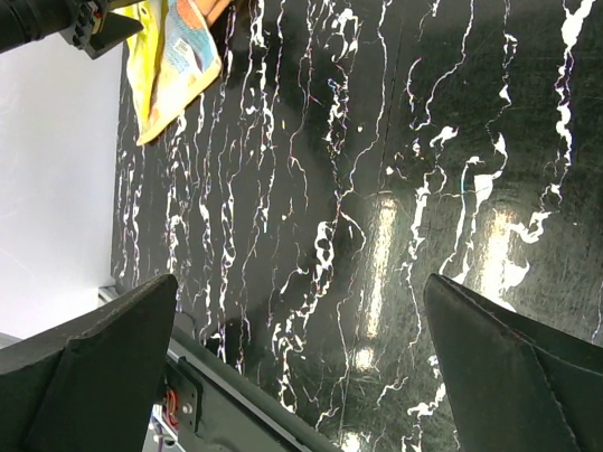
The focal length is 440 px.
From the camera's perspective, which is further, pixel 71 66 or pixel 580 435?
pixel 71 66

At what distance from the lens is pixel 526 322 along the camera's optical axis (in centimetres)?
9.8

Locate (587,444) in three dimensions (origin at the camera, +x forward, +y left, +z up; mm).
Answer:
(65, -43, -33)

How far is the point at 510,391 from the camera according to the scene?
88 millimetres

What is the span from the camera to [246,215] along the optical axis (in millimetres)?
500

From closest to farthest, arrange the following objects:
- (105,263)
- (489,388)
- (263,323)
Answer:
(489,388)
(263,323)
(105,263)

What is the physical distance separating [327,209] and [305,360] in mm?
152

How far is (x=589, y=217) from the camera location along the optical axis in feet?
0.831

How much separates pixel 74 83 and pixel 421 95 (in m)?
0.661

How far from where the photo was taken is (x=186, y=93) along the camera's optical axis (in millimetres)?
578

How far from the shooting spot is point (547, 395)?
0.075m

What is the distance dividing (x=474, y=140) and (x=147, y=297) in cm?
25.7

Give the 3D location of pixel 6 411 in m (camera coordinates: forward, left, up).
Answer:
(0.065, 0.044, -0.028)

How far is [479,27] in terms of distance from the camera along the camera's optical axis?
299 millimetres

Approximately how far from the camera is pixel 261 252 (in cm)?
48.2

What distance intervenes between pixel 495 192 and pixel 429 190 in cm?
5.0

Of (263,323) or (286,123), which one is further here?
(263,323)

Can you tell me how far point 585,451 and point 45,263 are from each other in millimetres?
885

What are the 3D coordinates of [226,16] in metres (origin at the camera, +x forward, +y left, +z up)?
(0.524, 0.090, 0.252)

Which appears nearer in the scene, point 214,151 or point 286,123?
point 286,123

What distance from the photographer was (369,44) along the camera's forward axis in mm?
368

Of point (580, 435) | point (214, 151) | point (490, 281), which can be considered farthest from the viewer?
point (214, 151)

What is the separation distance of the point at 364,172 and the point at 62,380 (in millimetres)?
320
